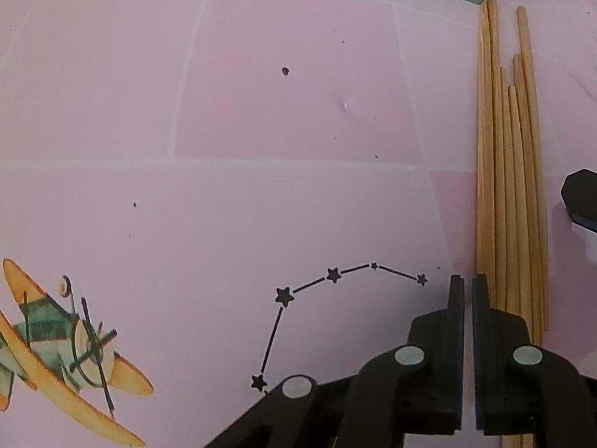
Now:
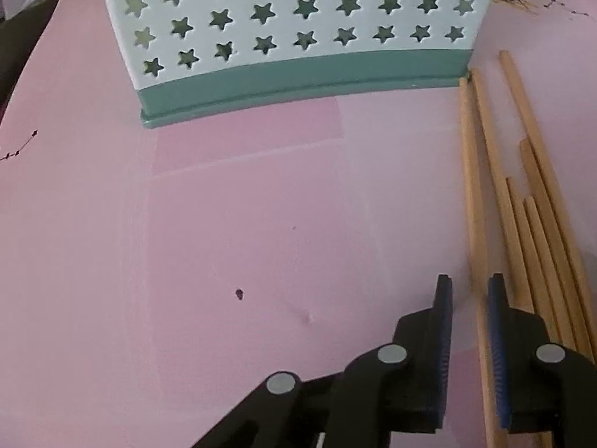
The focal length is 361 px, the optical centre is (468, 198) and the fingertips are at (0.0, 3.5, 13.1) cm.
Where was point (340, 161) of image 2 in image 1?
[386, 16]
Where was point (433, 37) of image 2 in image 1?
out of view
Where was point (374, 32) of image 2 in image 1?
out of view
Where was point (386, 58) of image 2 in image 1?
out of view
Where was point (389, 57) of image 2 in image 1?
out of view
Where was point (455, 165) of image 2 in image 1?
[468, 50]
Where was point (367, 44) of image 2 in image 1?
out of view
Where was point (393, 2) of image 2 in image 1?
out of view
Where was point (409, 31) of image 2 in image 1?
out of view
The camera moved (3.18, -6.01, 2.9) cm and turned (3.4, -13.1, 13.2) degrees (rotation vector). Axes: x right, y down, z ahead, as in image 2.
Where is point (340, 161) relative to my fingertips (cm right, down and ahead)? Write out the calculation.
In image 1: (386, 16)
Lens distortion: too large to triangulate
Depth ≈ 14.8 cm
Right of the camera ≈ -5.5 cm
Down from the camera ≈ -1.6 cm
From the fingertips = (right, down, depth) − fingertips = (-5.5, -1.6, 14.8) − (0.0, 3.5, 13.1) = (-5.5, -5.1, 1.7) cm
Would the fingertips close on that exact spot? no
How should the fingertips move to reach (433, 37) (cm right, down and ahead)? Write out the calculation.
In image 1: out of view, so can't triangulate
Depth ≈ 16.4 cm
Right of the camera ≈ -1.7 cm
Down from the camera ≈ -7.9 cm
From the fingertips = (right, down, depth) − fingertips = (-1.7, -7.9, 16.4) − (0.0, 3.5, 13.1) = (-1.7, -11.4, 3.3) cm
Would the fingertips close on that exact spot? no
